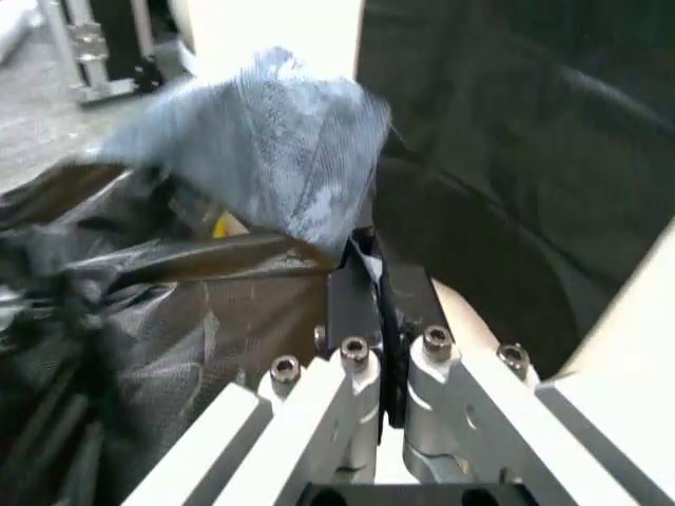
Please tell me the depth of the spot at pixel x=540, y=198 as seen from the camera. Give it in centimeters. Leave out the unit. 31.7
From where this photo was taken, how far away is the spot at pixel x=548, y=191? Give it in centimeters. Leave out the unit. 31.0
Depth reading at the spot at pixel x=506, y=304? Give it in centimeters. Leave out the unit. 38.0
